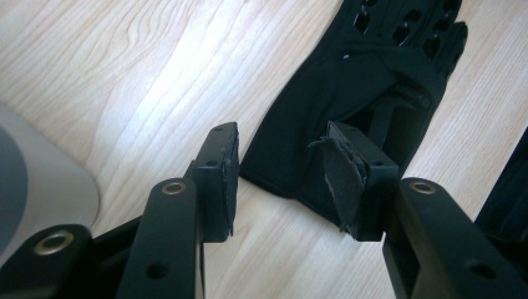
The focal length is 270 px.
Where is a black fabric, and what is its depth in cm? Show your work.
Position in the image: (379, 65)
Endpoints: (304, 62), (423, 130)
Span in pixels = √((423 − 304)² + (130 − 62)²) = 137 px
Real span ≈ 9.4 cm
Distance = focal length × real span ÷ span in pixels = 270 × 9.4 ÷ 137 = 18.5 cm
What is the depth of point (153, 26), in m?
0.203
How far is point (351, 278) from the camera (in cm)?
17.4
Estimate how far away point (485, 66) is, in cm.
21.8
